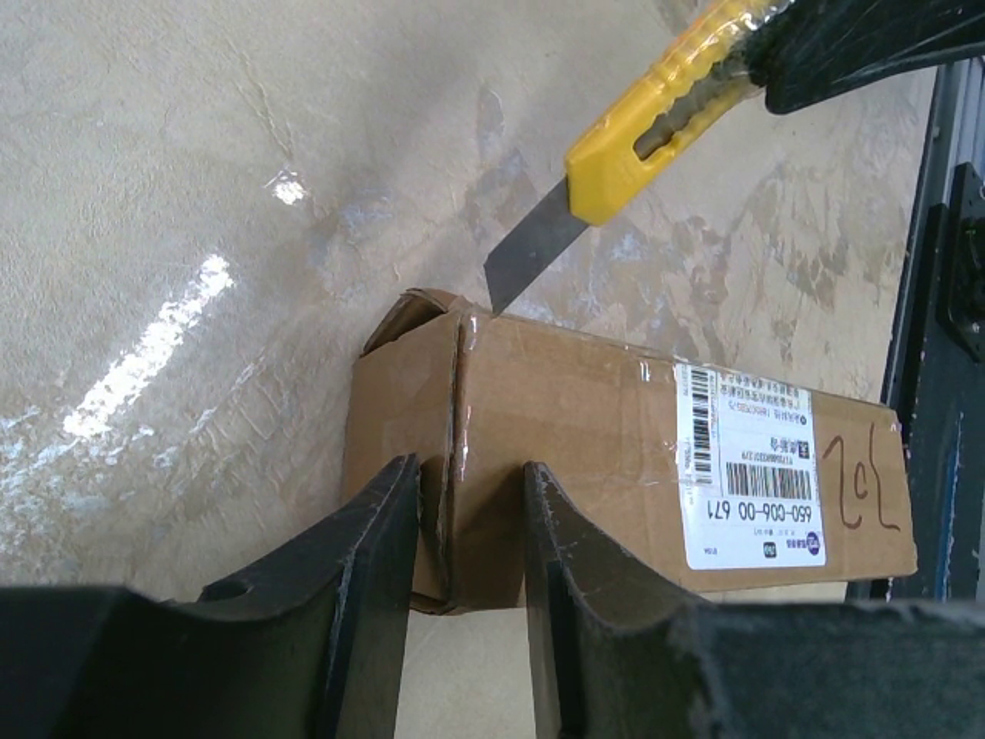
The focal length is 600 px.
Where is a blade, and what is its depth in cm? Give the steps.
Location: (548, 230)
Opposite edges: (513, 230), (548, 264)
Size in the image = √((548 - 513)² + (264 - 230)²) = 49 px
Physical size ≈ 1.1 cm
Distance from the camera = focal length × physical size / size in the image = 600 × 1.1 / 49 = 13.5 cm
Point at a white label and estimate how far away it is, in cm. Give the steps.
Location: (747, 453)
Opposite edges: (742, 375), (755, 567)
Size in the image = √((755 - 742)² + (567 - 375)²) = 192 px
Physical size ≈ 6.3 cm
Distance from the camera = focal length × physical size / size in the image = 600 × 6.3 / 192 = 19.7 cm
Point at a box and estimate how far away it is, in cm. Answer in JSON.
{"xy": [736, 481], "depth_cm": 19.3}
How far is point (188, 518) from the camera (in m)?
0.167
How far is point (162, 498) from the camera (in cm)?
16.4
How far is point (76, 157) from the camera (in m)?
0.165
